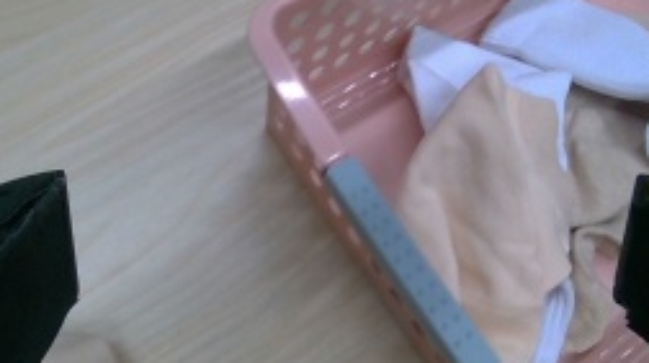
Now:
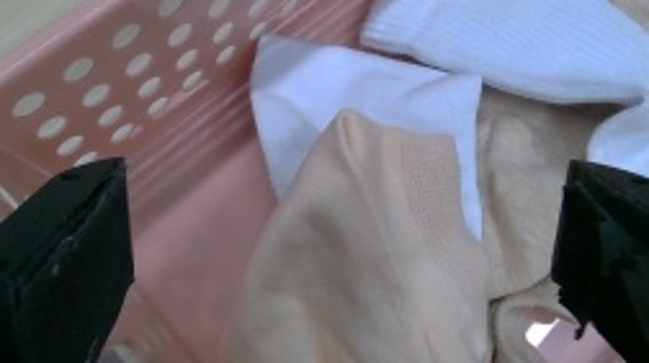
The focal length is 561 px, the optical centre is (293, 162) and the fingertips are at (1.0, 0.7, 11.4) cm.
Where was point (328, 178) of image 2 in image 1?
[477, 106]
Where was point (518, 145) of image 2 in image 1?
[593, 127]
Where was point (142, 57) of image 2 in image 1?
[330, 26]
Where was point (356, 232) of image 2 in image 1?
[494, 140]
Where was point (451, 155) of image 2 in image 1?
[553, 114]
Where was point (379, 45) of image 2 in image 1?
[495, 47]
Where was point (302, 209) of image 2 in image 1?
[457, 124]
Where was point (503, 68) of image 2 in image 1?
[586, 71]
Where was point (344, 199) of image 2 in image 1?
[487, 119]
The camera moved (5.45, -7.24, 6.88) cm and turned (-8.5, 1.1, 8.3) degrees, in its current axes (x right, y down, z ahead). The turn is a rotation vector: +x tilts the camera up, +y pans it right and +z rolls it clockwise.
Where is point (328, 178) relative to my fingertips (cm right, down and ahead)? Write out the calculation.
In image 1: (477, 106)
Lens distortion: small
Corrected for the turn = (477, 106) rotated by (8.5, -1.1, -8.3) degrees = (454, -5)
Disparity in y = -5 - 178 = -183 px
Pixels from centre = -5 - 162 = -167 px
Depth = (focal length × move down - pixels from centre × move ahead) / disparity = (561 × (-7.24) - (-167) × 6.88) / (-183) = (-4061.64 - (-1148.96)) / (-183) = -2912.68 / (-183) = 15.9 cm
Right of the camera = (x - centre x) × depth / focal length = (328 - 293) × 15.9 / 561 = 1.0 cm
Down from the camera = (y - centre y) × depth / focal length = (178 - 162) × 15.9 / 561 = 0.5 cm
Offset = (right, down, depth) - fingertips = (1.0, 0.5, 15.9) - (1.0, 0.7, 11.4) = (0.0, -0.2, 4.5) cm
Between the fingers? no
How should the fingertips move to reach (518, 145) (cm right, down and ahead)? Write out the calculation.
In image 1: (593, 127)
Lens distortion: small
Corrected for the turn = (593, 127) rotated by (8.5, -1.1, -8.3) degrees = (573, 0)
Disparity in y = 0 - 145 = -145 px
Pixels from centre = 0 - 162 = -162 px
Depth = (focal length × move down - pixels from centre × move ahead) / disparity = (561 × (-7.24) - (-162) × 6.88) / (-145) = (-4061.64 - (-1114.56)) / (-145) = -2947.08 / (-145) = 20.3 cm
Right of the camera = (x - centre x) × depth / focal length = (518 - 293) × 20.3 / 561 = 8.1 cm
Down from the camera = (y - centre y) × depth / focal length = (145 - 162) × 20.3 / 561 = -0.6 cm
Offset = (right, down, depth) - fingertips = (8.1, -0.6, 20.3) - (1.0, 0.7, 11.4) = (7.1, -1.3, 8.9) cm
Between the fingers? no
